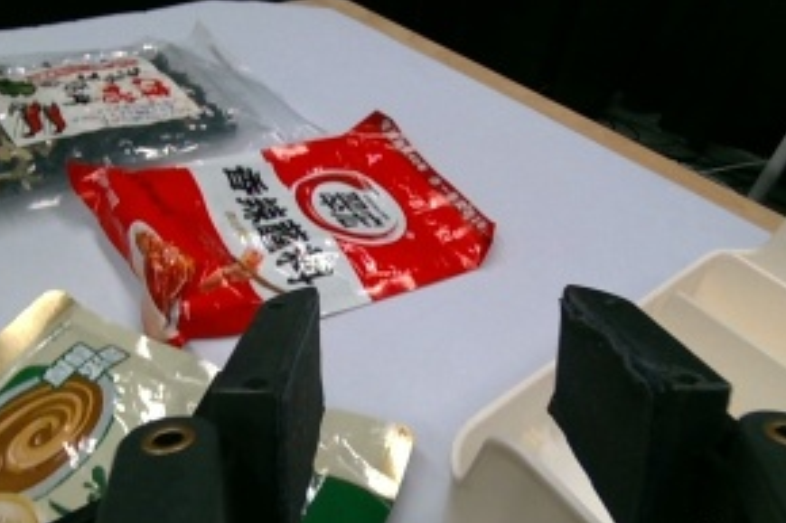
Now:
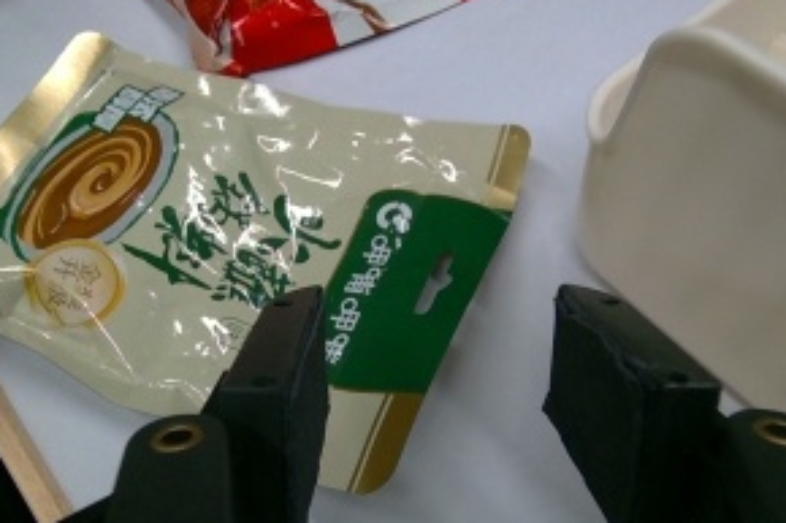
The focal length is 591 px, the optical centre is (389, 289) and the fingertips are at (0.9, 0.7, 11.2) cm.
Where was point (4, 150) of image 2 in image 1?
out of view
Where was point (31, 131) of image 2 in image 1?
out of view
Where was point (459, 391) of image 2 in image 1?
out of view
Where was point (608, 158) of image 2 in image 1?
[465, 491]
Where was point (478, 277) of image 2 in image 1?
out of view
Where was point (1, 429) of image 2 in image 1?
out of view
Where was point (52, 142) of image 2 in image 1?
[0, 389]
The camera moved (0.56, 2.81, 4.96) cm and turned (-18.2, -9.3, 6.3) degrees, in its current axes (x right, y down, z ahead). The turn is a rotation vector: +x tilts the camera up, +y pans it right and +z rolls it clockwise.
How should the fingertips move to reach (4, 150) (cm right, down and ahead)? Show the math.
Same point in image 1: out of view, so can't triangulate
Depth ≈ 20.5 cm
Right of the camera ≈ -13.5 cm
Down from the camera ≈ -4.9 cm
Offset = (right, down, depth) - fingertips = (-13.5, -4.9, 20.5) - (0.9, 0.7, 11.2) = (-14.4, -5.6, 9.3) cm
Is that point where the fingertips would close? no
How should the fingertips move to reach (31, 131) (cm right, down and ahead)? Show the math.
Same point in image 1: out of view, so can't triangulate
Depth ≈ 20.9 cm
Right of the camera ≈ -12.8 cm
Down from the camera ≈ -5.7 cm
Offset = (right, down, depth) - fingertips = (-12.8, -5.7, 20.9) - (0.9, 0.7, 11.2) = (-13.7, -6.4, 9.7) cm
Is that point where the fingertips would close? no
